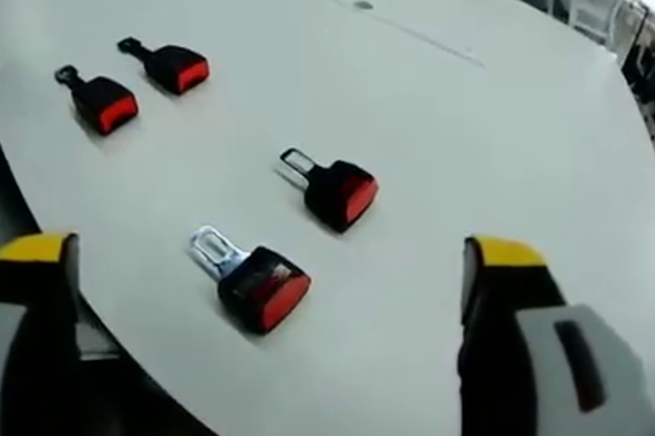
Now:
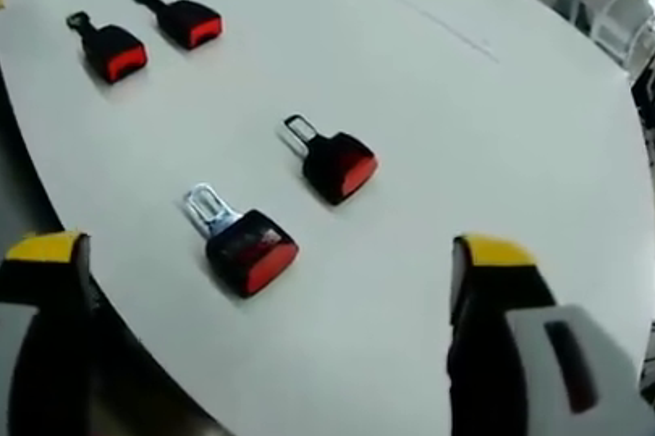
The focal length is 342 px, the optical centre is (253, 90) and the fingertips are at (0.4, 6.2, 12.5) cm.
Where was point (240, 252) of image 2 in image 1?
[253, 290]
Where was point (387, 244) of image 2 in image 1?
[397, 263]
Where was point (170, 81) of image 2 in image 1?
[163, 128]
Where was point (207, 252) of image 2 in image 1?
[219, 294]
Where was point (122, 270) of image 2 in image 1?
[136, 319]
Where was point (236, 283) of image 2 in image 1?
[252, 321]
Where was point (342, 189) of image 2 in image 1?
[346, 216]
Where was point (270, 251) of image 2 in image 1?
[282, 285]
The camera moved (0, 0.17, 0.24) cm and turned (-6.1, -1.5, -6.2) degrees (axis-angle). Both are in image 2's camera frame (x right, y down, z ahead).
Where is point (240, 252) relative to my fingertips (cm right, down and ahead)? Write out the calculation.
Match in image 1: (253, 290)
Lens distortion: too large to triangulate
Depth ≈ 19.6 cm
Right of the camera ≈ -0.8 cm
Down from the camera ≈ 10.1 cm
From the fingertips = (right, down, depth) - fingertips = (-0.8, 10.1, 19.6) - (0.4, 6.2, 12.5) = (-1.2, 3.9, 7.1) cm
Between the fingers? no
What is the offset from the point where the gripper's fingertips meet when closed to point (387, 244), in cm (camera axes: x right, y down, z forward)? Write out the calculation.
Match in image 1: (397, 263)
Lens distortion: too large to triangulate
Depth ≈ 23.6 cm
Right of the camera ≈ 10.6 cm
Down from the camera ≈ 12.2 cm
From the fingertips = (right, down, depth) - fingertips = (10.6, 12.2, 23.6) - (0.4, 6.2, 12.5) = (10.2, 6.0, 11.1) cm
Between the fingers? no
